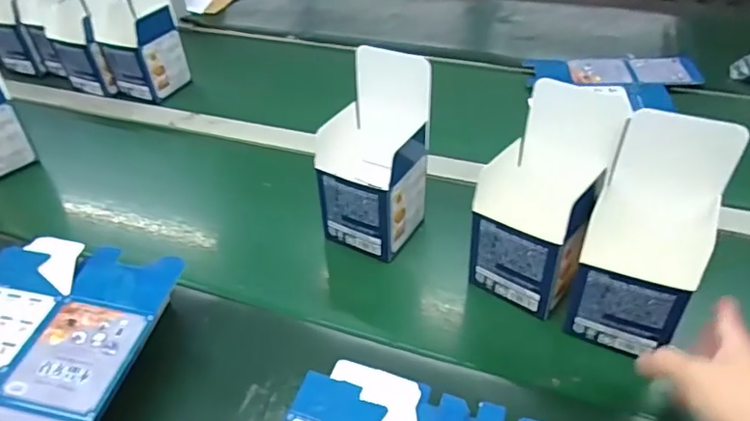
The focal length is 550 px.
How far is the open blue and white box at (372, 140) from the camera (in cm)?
54.8
